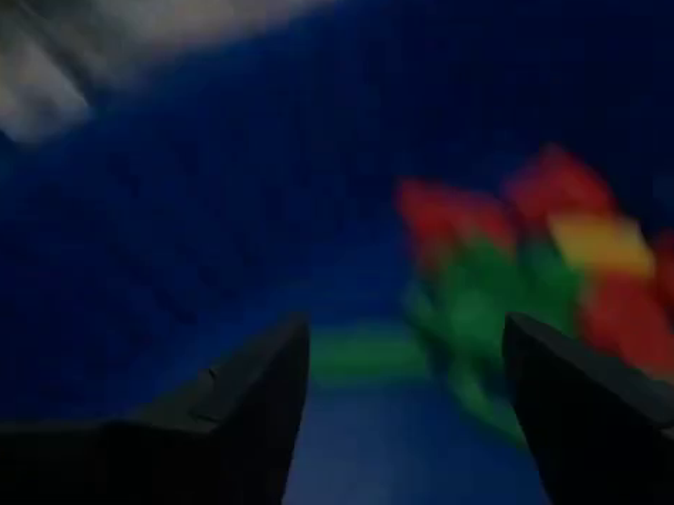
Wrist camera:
[request] Which side edge of the frame is the yellow block at [602, 243] closest to: left or right?
[reply] right
[request] To centre the yellow block at [602, 243] in the photo, should the yellow block at [602, 243] be slid right or left, as seen from the camera?
[reply] left
[request] If the robot was trying to centre the red block at [558, 187], did its aim overshoot to the right?
[reply] no
[request] Would a gripper entering from the left border of the photo reach the red block at [558, 187] sooner than one entering from the right border?
[reply] no
